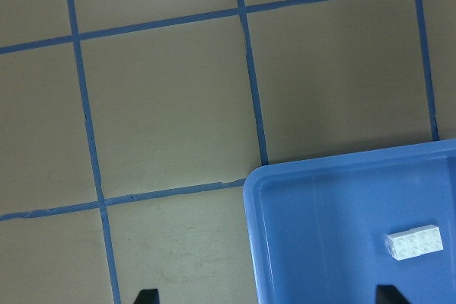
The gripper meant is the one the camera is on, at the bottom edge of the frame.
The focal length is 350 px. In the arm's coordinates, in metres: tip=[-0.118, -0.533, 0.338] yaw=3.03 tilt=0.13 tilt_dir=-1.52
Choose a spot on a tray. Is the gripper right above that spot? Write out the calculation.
Tray: pixel (326, 242)
Spot straight below the gripper: (253, 213)
Error right in the picture ≈ 0.102 m
Error up in the picture ≈ -0.046 m
Picture right, in the arm's axes = (cos(yaw), sin(yaw)) = (cos(3.03), sin(3.03)) = (-0.994, 0.111)
Picture up, in the arm's axes = (-sin(yaw), cos(yaw)) = (-0.111, -0.994)
Move = error right × picture right + error up × picture up = 0.102 × (-0.994, 0.111) + (-0.046) × (-0.111, -0.994) = (-0.096, 0.057) m
New position = tip + move = (-0.118, -0.533) + (-0.096, 0.057) = (-0.214, -0.476) m
Distance to move = √((-0.096)² + 0.057²) = 0.112 m
Lined up (within 0.02 m)? 0.112 ≥ 0.02, so no
